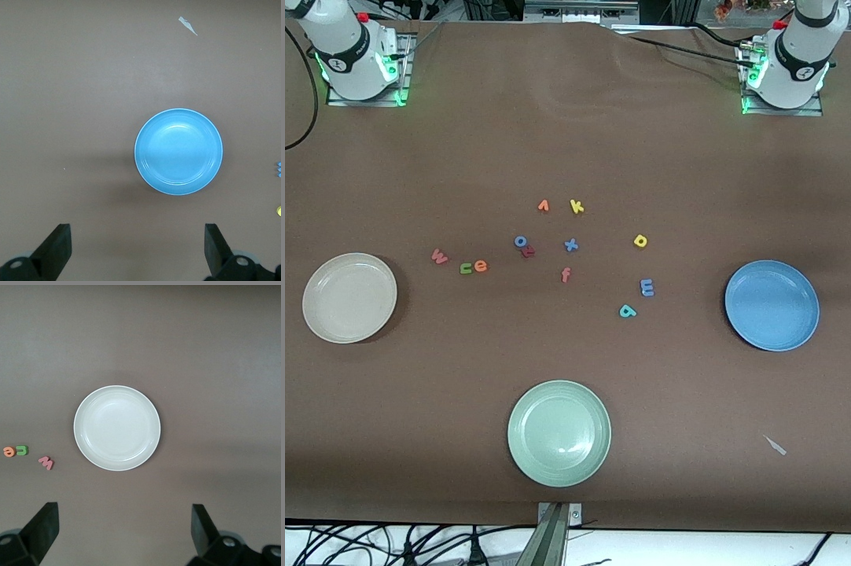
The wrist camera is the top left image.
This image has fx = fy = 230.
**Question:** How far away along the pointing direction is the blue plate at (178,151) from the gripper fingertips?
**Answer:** 365 millimetres.

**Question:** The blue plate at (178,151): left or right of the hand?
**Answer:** Right.

